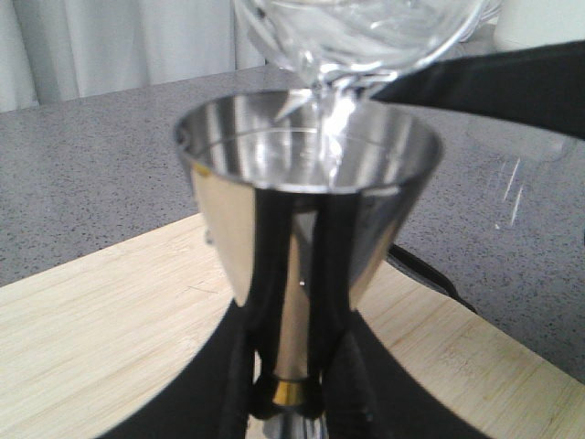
Depth estimate for the spot at (504, 195), please. Report lengths in millimeters. Number only.
454

Of the spot at (515, 367) and the spot at (505, 210), is the latter farther from the camera? Yes or no?
Yes.

Of the spot at (471, 97) and the spot at (57, 282), which has the smaller depth?
spot at (471, 97)

